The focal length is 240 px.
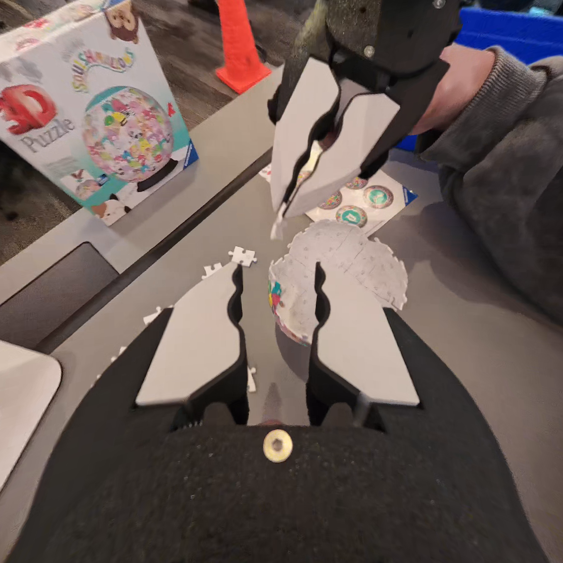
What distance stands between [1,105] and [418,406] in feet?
1.292

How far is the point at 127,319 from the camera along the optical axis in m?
0.309

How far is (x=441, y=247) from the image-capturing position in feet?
1.059

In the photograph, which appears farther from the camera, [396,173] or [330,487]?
[396,173]

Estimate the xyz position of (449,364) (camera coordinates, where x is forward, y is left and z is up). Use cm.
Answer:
(26.5, -18.8, -9.3)

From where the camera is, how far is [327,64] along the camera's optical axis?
0.474 ft

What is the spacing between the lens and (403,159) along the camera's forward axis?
39.0cm

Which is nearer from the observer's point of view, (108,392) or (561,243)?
(108,392)

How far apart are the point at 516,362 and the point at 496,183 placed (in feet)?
0.640

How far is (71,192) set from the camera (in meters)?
0.306

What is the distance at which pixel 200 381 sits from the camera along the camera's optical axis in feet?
0.215

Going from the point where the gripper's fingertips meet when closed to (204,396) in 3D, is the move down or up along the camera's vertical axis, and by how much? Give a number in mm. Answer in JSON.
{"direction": "down", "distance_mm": 41}

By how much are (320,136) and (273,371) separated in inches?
9.26

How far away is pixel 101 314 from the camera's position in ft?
1.031

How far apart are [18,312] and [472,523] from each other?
48.2cm

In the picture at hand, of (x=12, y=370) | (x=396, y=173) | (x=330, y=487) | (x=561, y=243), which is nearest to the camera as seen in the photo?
(x=330, y=487)

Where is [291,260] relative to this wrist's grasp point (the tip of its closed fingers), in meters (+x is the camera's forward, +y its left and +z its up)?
(0.104, -0.012, 0.012)

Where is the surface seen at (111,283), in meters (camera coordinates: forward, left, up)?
(0.332, 0.238, -0.002)

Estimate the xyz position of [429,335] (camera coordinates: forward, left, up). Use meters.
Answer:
(0.278, -0.174, -0.064)

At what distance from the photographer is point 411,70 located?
13.5cm

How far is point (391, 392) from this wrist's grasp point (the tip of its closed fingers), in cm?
9.4

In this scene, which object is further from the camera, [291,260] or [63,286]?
[63,286]

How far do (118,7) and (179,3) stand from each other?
10.163ft

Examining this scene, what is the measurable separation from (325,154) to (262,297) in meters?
0.198

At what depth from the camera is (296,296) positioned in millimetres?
230

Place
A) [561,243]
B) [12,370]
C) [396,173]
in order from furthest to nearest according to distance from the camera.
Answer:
[396,173], [12,370], [561,243]

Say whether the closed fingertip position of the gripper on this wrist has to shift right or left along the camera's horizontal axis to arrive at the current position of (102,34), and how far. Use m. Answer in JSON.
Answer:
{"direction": "left", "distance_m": 0.184}
